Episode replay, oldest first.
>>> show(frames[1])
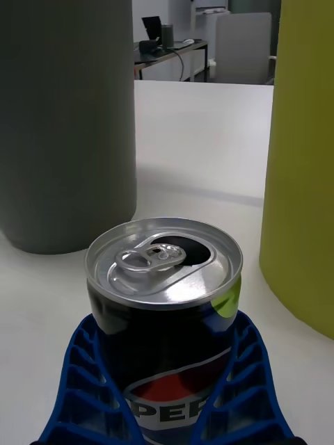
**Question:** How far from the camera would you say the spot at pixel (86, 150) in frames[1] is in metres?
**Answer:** 0.224 m

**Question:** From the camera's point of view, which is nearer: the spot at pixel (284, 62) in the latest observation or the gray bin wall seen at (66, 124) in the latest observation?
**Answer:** The spot at pixel (284, 62) in the latest observation

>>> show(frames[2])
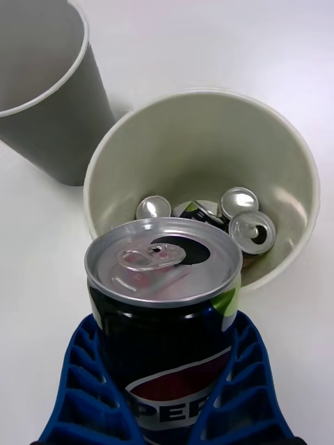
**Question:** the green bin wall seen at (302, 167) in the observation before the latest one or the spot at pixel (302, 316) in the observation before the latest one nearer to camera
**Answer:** The green bin wall seen at (302, 167) in the observation before the latest one

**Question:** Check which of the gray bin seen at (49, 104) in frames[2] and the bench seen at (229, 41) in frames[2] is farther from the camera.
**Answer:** The bench

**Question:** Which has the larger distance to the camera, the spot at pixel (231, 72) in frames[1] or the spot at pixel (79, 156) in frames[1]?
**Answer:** The spot at pixel (231, 72) in frames[1]

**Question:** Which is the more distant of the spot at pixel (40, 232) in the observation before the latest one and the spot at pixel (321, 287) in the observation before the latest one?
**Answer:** The spot at pixel (40, 232) in the observation before the latest one

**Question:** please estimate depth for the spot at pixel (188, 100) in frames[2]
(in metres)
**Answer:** 0.283 m

